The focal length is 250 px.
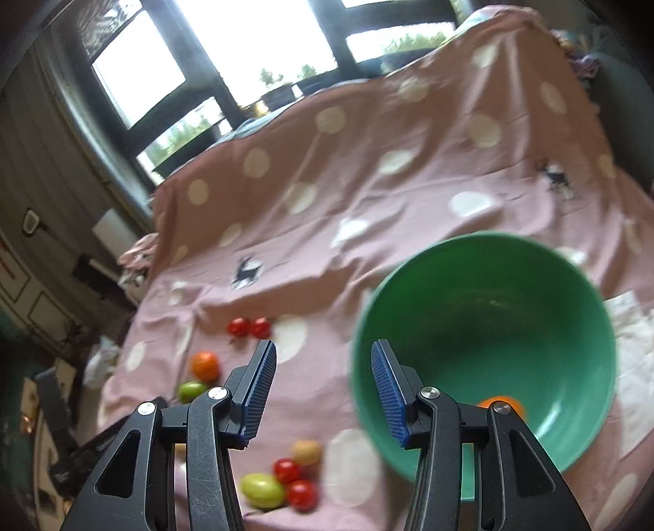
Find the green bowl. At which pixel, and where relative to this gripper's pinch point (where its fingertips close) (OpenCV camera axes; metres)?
(531, 294), offset (0.185, -0.023, 0.043)

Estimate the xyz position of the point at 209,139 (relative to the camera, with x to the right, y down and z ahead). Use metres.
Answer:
(-0.604, -0.728, 1.054)

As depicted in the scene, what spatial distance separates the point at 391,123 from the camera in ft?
1.419

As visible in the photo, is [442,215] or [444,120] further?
[444,120]

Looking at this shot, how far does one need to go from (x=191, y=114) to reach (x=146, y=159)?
1.308ft

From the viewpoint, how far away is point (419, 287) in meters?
0.217

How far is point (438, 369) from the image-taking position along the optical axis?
204mm

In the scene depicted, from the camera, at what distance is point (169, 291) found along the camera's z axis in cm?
51.7

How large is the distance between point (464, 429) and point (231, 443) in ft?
0.248

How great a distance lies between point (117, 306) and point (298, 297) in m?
2.021

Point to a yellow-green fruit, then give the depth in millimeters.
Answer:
(262,489), 159 millimeters

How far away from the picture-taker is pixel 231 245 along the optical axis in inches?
20.80

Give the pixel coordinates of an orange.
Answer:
[517,406]

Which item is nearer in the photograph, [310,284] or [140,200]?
[310,284]

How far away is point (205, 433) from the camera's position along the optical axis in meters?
0.056

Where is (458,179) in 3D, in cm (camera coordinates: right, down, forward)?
(22.5, -17.1, 36.4)

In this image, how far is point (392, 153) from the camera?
17.03 inches

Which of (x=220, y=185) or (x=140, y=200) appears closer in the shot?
(x=220, y=185)

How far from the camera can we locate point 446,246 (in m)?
0.202

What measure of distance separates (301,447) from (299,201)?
0.422 meters

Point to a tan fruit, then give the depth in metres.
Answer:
[307, 451], 0.182 metres
